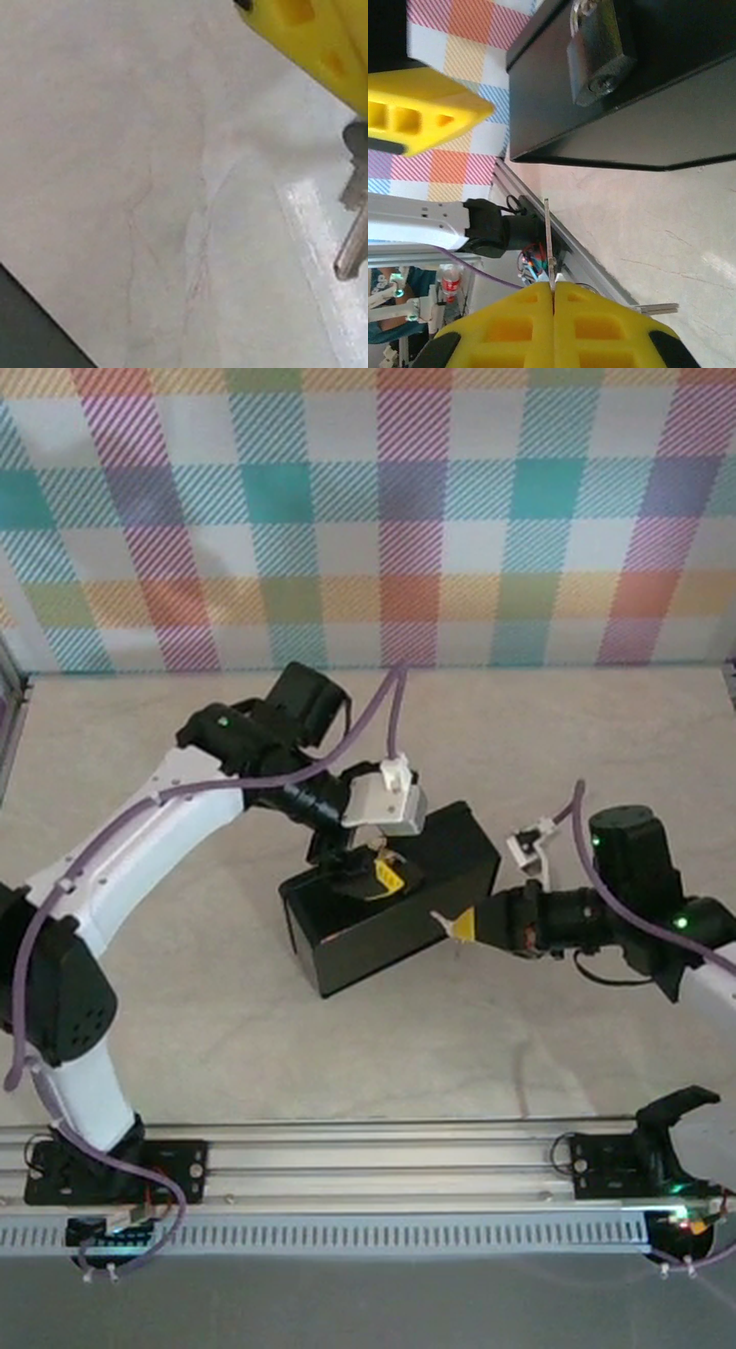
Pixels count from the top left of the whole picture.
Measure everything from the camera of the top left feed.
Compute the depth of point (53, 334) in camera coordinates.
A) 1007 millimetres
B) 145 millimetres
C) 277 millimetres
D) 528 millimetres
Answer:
B
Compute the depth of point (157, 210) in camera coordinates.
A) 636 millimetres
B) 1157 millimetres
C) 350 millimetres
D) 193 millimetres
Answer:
C
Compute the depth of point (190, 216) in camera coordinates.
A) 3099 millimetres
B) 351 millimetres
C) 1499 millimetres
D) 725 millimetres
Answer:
B
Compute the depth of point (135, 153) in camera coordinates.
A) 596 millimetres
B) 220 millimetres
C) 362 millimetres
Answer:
C
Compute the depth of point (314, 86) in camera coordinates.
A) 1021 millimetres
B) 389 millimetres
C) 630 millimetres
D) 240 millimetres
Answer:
B
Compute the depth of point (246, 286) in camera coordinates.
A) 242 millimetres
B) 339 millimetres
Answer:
B
